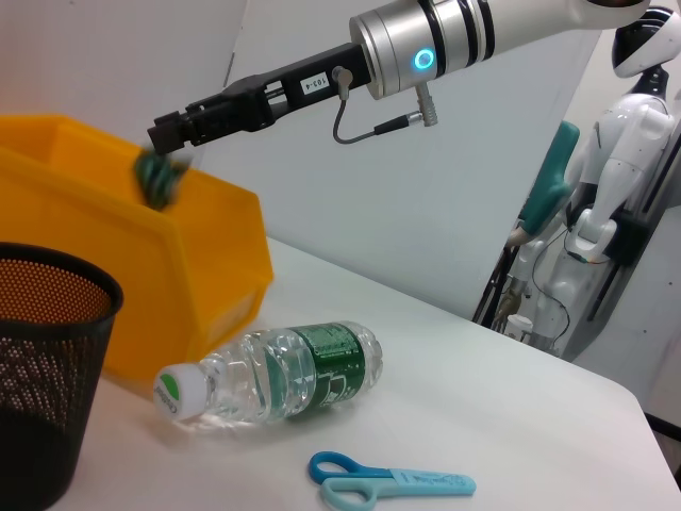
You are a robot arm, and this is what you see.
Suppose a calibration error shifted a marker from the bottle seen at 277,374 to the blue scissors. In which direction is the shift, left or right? Right
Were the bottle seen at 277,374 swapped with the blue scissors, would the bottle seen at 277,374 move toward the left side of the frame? No
